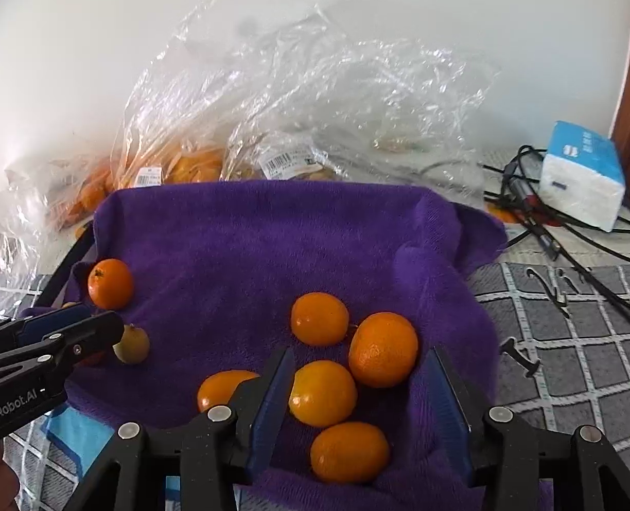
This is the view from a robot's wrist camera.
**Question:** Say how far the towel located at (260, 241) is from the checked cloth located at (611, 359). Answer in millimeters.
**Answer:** 280

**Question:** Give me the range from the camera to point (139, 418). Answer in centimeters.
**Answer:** 16.0

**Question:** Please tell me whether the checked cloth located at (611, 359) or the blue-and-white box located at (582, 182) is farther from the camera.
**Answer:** blue-and-white box

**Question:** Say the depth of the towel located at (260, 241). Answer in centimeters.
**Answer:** 25.5

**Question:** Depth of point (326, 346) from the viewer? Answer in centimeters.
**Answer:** 17.7

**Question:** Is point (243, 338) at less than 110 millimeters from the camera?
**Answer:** No

